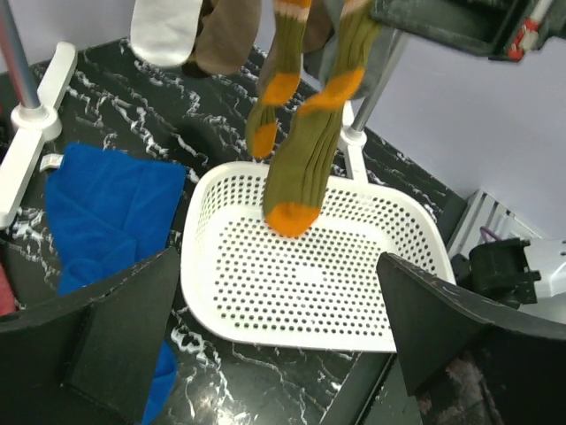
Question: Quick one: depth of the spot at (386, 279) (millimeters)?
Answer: Looks like 137 mm.

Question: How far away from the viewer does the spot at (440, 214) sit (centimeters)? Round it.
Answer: About 67 cm.

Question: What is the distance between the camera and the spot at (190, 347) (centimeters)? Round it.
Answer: Roughly 41 cm.

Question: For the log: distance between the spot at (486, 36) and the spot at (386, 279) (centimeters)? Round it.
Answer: It's about 17 cm.

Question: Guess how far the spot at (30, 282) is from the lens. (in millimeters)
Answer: I'd estimate 396 mm.

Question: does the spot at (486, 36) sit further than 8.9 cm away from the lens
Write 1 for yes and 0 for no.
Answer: 1

